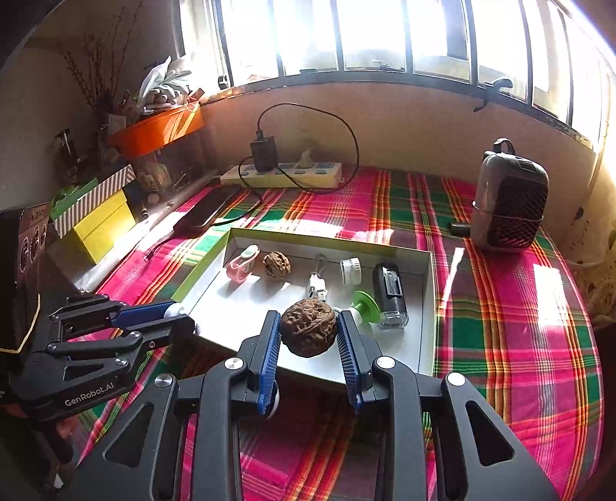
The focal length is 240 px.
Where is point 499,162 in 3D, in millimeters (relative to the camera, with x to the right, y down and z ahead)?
(224, -111, 188)

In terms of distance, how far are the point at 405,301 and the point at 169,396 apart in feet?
0.715

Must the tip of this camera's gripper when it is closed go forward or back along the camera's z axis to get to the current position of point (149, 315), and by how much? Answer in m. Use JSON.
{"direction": "forward", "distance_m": 0.021}

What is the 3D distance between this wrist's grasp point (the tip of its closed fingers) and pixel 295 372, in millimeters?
49

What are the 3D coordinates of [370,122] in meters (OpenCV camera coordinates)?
(0.134, -0.286, 0.426)

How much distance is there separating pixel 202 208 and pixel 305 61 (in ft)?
1.305

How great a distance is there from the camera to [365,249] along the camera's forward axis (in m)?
0.247

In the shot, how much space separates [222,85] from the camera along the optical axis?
1.541 ft

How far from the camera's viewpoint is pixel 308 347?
0.347ft

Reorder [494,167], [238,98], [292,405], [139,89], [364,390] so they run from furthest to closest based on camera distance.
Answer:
[238,98], [139,89], [494,167], [292,405], [364,390]

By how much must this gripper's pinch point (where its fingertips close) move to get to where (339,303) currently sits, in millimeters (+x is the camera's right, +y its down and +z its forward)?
(32, 8, 102)

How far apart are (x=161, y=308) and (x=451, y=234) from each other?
35.9 centimetres

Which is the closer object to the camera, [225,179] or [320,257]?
[320,257]

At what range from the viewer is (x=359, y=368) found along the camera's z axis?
0.075 metres

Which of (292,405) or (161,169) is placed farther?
(161,169)

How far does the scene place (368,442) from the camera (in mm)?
132

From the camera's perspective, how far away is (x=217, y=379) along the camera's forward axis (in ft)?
0.227

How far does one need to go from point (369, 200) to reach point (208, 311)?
0.299 metres

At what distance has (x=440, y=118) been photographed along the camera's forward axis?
359 millimetres

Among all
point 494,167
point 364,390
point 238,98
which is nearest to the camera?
point 364,390

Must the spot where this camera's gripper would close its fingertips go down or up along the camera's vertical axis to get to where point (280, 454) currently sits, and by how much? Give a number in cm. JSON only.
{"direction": "down", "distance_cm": 11.0}

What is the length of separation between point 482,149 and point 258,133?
477mm

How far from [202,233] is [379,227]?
275mm

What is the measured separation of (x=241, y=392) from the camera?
0.069 metres

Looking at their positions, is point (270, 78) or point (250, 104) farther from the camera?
point (250, 104)

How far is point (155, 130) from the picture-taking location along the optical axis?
381 mm

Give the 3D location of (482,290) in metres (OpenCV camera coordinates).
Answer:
(0.202, 0.037, 0.215)
